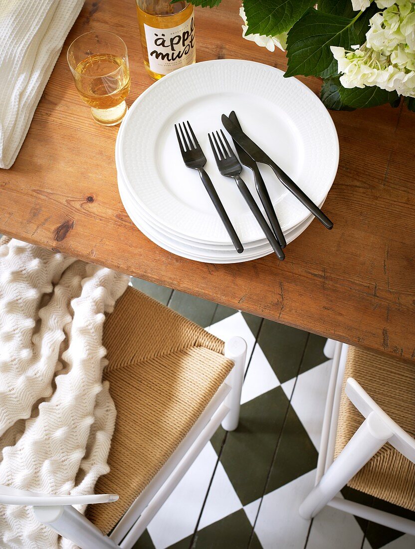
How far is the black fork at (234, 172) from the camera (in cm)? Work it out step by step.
Edge pixels: (216, 131), (280, 260)
Actual size across the line of sight ≈ 21.4 cm
Size in the image = sqrt((280 - 216)^2 + (260 - 131)^2) = 144 px
Focal length ≈ 490 px
Depth = focal length * actual size / size in the image = 490 * 21.4 / 144 = 72.8 cm
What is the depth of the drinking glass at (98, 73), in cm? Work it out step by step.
Edge pixels: (96, 31), (106, 125)
Actual size across the line of sight ≈ 16.0 cm
Size in the image = sqrt((106 - 96)^2 + (125 - 31)^2) = 95 px
Depth = focal length * actual size / size in the image = 490 * 16.0 / 95 = 82.5 cm
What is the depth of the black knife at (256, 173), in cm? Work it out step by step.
Edge pixels: (229, 116), (285, 248)
Actual size across the line of sight ≈ 20.4 cm
Size in the image = sqrt((285 - 229)^2 + (248 - 116)^2) = 143 px
Depth = focal length * actual size / size in the image = 490 * 20.4 / 143 = 69.9 cm
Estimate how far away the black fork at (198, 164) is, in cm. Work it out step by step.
Edge pixels: (183, 121), (238, 253)
Actual size across the line of sight ≈ 21.6 cm
Size in the image = sqrt((238 - 183)^2 + (253 - 121)^2) = 143 px
Depth = focal length * actual size / size in the image = 490 * 21.6 / 143 = 74.0 cm
